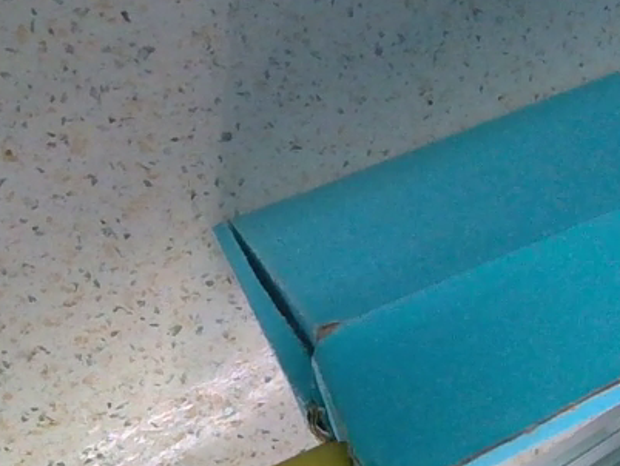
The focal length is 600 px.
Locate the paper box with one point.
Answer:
(548,309)

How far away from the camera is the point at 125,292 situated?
0.689ft

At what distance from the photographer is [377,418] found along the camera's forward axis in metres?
0.087

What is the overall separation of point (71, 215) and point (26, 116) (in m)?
0.033

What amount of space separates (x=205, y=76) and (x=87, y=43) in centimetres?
3.7

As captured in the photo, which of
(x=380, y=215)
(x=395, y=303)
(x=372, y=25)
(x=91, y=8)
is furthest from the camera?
(x=372, y=25)

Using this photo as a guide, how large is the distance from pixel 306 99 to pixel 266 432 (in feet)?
0.416

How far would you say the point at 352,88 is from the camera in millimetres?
218

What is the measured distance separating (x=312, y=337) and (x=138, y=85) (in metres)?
0.126

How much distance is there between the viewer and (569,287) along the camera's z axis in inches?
3.87

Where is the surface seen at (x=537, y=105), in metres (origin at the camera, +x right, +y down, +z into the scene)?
(0.088, -0.049, 0.230)

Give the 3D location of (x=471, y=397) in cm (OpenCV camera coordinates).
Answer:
(2.4, 2.5, 8.7)

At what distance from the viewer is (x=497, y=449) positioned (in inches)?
3.22

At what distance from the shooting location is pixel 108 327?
8.29 inches

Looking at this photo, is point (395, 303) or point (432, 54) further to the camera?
point (432, 54)

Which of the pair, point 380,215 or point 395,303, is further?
point 380,215

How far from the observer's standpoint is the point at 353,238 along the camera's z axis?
15.1 cm

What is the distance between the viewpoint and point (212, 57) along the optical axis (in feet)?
0.671
